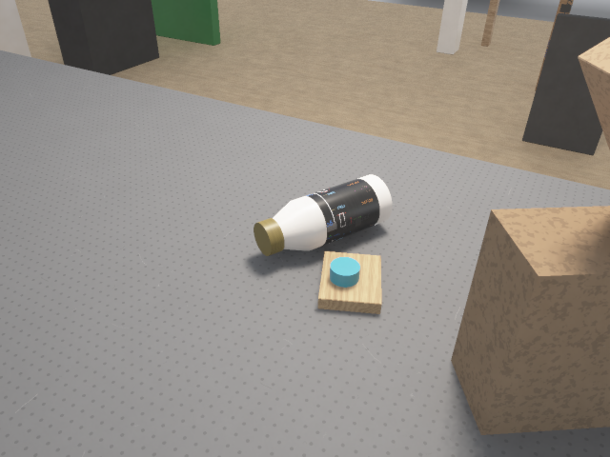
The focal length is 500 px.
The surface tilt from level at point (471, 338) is 90 deg.
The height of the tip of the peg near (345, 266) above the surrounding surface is 12mm.
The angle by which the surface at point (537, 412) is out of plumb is 0 deg.
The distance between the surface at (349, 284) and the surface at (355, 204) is 82mm.
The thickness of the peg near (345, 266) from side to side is 24mm.
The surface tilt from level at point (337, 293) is 0 deg.
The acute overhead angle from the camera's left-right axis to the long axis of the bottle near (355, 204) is 34 deg.
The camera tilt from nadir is 55 deg.
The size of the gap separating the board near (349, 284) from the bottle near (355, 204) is 7mm.
